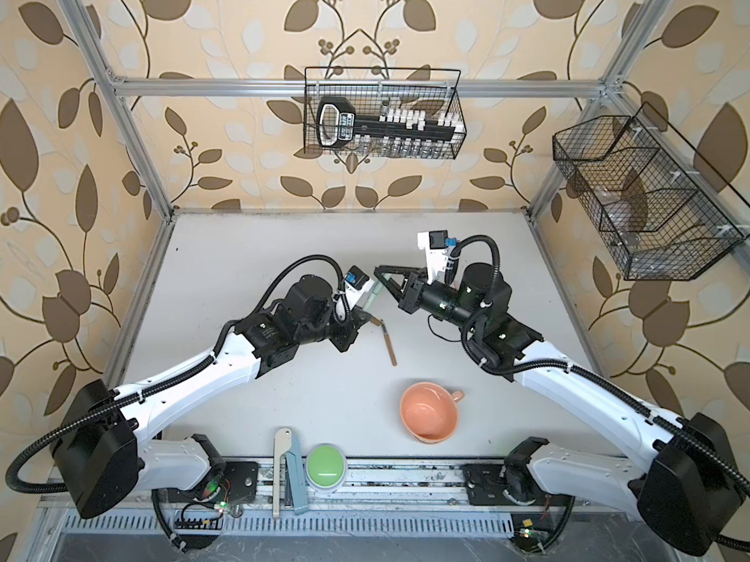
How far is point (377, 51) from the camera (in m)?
0.881
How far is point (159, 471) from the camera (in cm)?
53.0
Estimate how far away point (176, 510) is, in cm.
72.7
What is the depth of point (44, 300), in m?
0.746
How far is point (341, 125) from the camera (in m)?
0.851
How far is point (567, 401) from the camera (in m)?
0.501
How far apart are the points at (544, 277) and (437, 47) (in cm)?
67.3
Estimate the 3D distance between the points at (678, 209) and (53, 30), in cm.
126.9
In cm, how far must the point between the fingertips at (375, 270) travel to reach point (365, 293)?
7.0
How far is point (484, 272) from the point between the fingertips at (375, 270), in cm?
20.6
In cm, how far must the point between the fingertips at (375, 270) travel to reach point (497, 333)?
23.6
